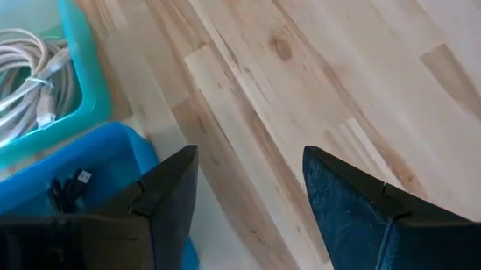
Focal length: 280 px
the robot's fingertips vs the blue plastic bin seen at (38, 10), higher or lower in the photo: lower
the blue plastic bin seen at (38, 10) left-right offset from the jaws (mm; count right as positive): -273
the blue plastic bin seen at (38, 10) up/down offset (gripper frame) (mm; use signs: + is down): -59
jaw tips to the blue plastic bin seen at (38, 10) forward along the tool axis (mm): 314
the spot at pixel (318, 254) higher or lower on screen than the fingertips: lower
